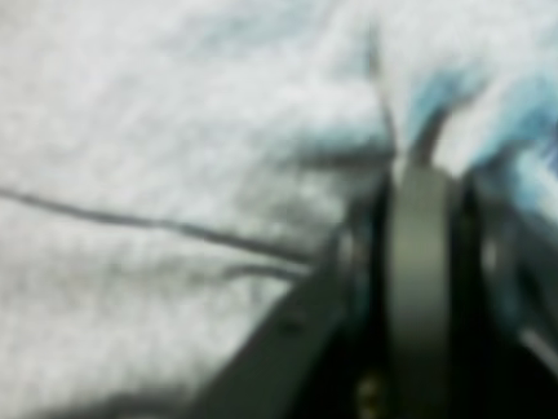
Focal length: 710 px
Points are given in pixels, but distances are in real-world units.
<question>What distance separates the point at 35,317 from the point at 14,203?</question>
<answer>about 0.8 inches</answer>
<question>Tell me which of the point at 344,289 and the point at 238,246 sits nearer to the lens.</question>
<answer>the point at 344,289</answer>
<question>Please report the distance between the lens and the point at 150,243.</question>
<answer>about 4.7 inches</answer>
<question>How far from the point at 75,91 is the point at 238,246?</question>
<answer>about 1.6 inches</answer>
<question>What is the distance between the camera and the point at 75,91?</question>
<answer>about 5.2 inches</answer>
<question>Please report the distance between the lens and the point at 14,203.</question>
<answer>about 5.1 inches</answer>
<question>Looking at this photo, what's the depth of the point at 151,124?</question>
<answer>about 5.0 inches</answer>
